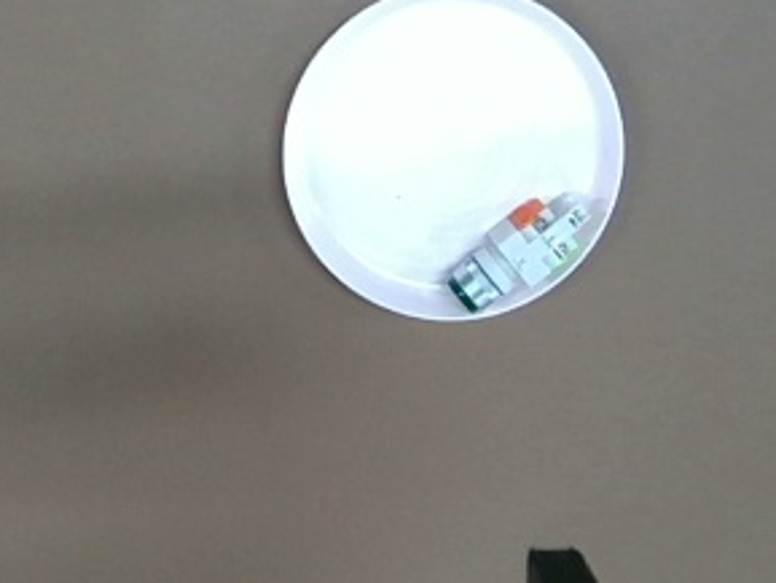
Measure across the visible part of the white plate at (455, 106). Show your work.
True span ≈ 18.5 cm
Edge pixels: (283, 151), (621, 151)
Span in pixels = 621 - 283 = 338 px
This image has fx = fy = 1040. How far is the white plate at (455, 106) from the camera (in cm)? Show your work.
Distance from the camera = focal length · true span / span in pixels = 1040 · 18.5 / 338 = 56.9 cm
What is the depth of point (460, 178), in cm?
58.1
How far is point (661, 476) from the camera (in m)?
0.61
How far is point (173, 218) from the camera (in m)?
0.59
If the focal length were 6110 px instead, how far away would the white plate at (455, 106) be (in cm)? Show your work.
Distance from the camera = focal length · true span / span in pixels = 6110 · 18.5 / 338 = 334.4 cm
